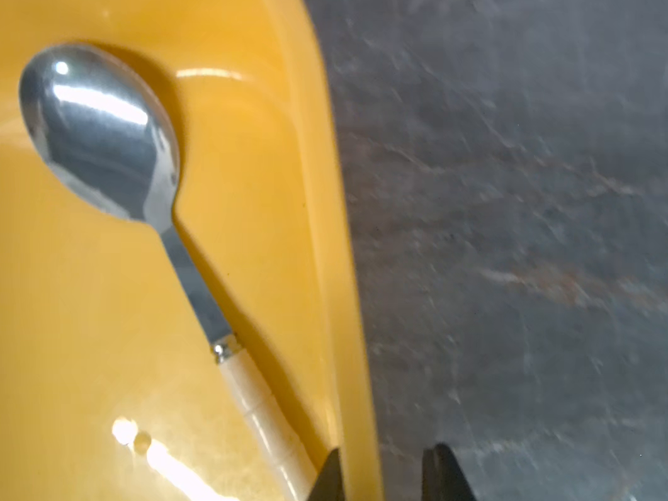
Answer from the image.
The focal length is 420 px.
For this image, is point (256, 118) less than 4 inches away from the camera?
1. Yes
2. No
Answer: 2. No
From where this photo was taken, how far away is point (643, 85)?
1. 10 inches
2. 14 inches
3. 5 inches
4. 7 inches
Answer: 3. 5 inches
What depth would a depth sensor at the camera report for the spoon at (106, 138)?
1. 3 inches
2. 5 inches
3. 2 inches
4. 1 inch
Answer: 2. 5 inches
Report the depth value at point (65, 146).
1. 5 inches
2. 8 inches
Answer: 1. 5 inches
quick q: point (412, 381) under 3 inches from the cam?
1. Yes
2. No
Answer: 2. No
